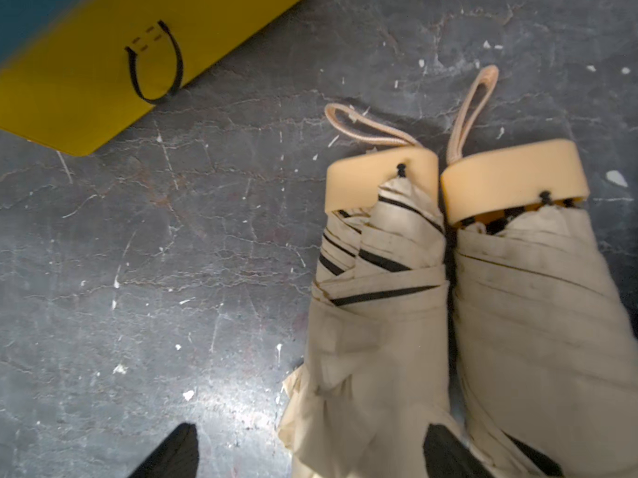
[INFO] the umbrella seen at (570, 434) side relative to gripper (left/right): Right
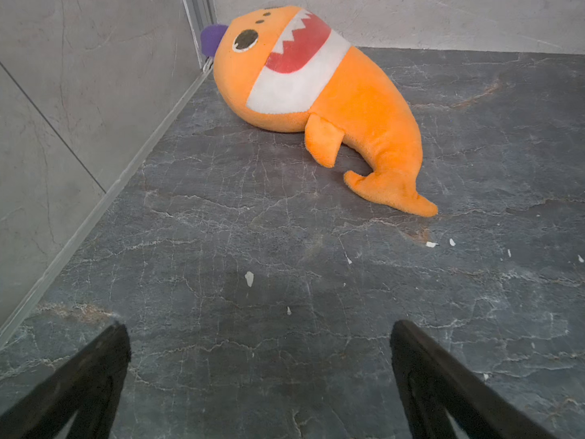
[INFO] the orange plush toy seen at (296, 80) side relative to gripper (left/right): Right
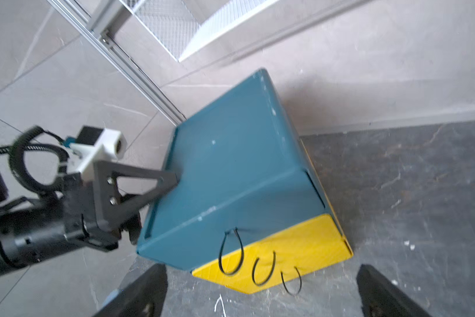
[INFO] the yellow drawer seen at (311, 245) side relative to gripper (left/right): Right
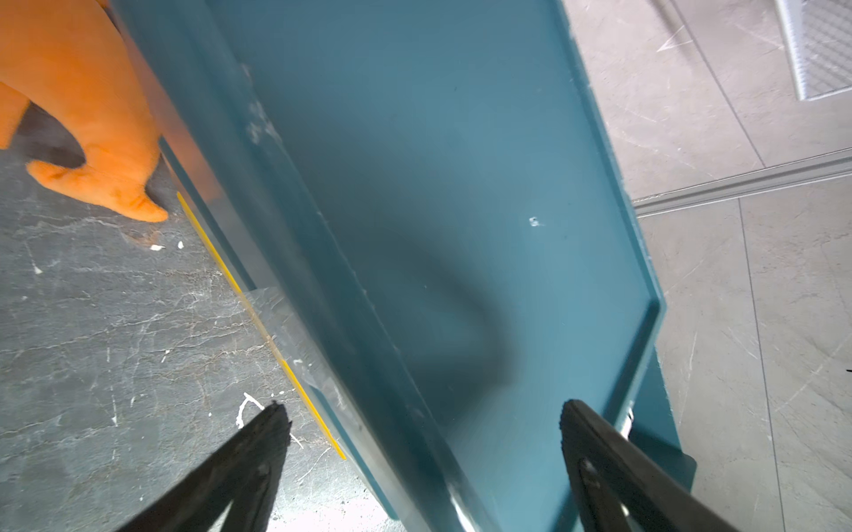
[INFO] the orange plush toy seen at (90, 107) side relative to gripper (left/right): Left
